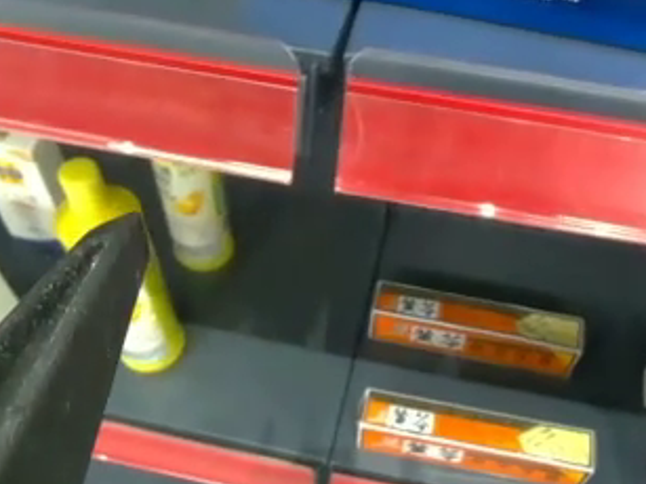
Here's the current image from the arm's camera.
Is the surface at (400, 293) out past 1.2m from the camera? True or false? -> false
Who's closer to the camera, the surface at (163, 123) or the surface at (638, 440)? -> surface at (163, 123)
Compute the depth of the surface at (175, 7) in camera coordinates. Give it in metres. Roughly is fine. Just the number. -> 0.25
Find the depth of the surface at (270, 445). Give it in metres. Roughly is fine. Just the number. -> 0.58
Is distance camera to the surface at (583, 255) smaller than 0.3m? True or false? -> false
